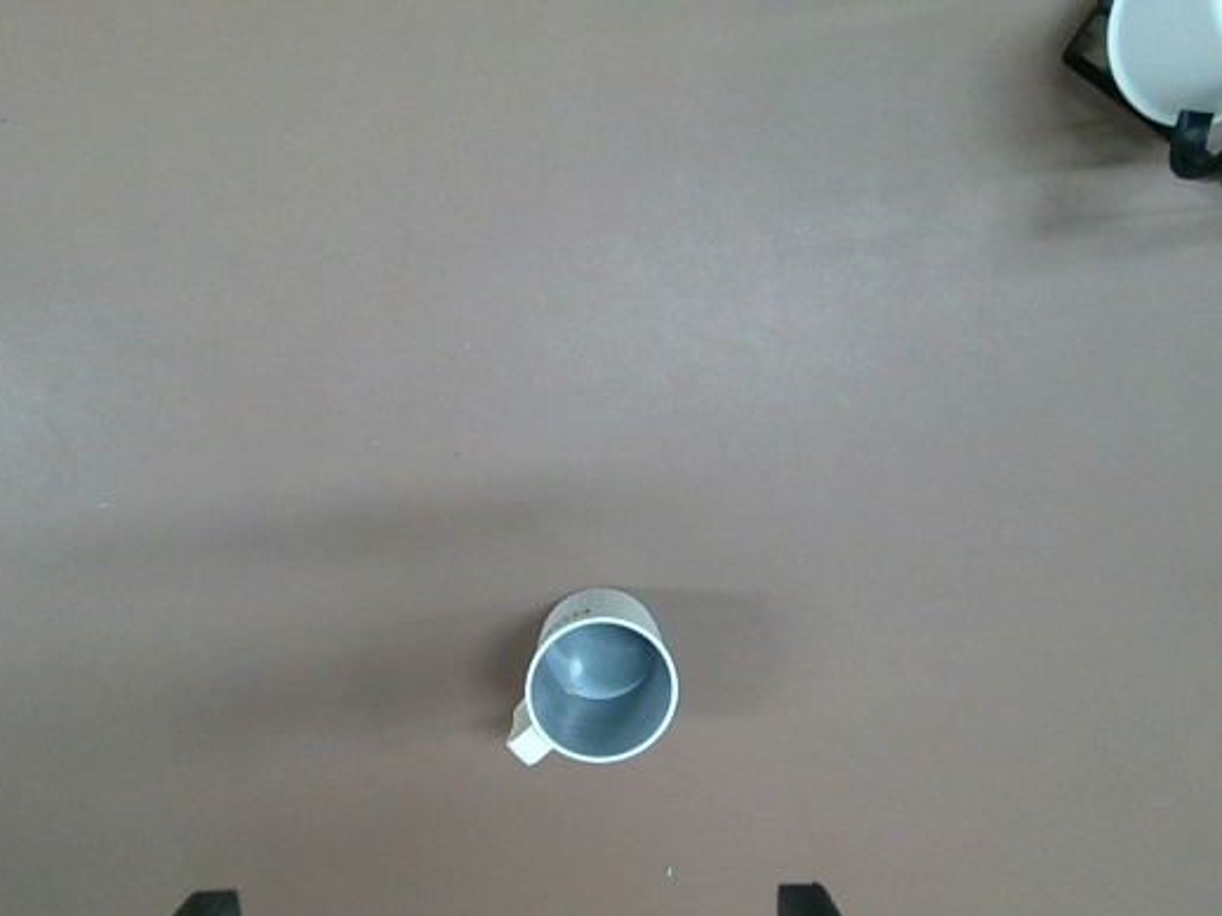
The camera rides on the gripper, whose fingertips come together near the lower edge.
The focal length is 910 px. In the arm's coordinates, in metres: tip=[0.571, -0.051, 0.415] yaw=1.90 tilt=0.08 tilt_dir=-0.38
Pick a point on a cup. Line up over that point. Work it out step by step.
Cup: at (606, 676)
Going straight down, the gripper lands at: (582, 548)
Offset right in the picture ≈ 0.014 m
Offset up in the picture ≈ -0.083 m
Picture right, in the arm's axes = (cos(yaw), sin(yaw)) = (cos(1.90), sin(1.90)) = (-0.323, 0.946)
Picture up, in the arm's axes = (-sin(yaw), cos(yaw)) = (-0.946, -0.323)
Move = offset right × picture right + offset up × picture up = 0.014 × (-0.323, 0.946) + (-0.083) × (-0.946, -0.323) = (0.074, 0.040) m
Goal = tip + move = (0.571, -0.051) + (0.074, 0.040) = (0.645, -0.011) m
Length of the move = √(0.074² + 0.040²) = 0.084 m
Lined up already (within 0.02 m)? 0.084 ≥ 0.02, so no
